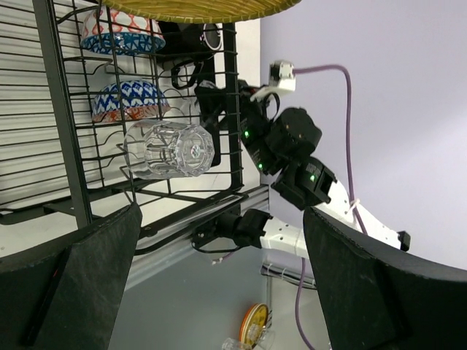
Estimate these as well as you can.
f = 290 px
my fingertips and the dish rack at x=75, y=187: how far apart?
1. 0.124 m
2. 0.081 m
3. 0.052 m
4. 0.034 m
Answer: 1. 0.124 m
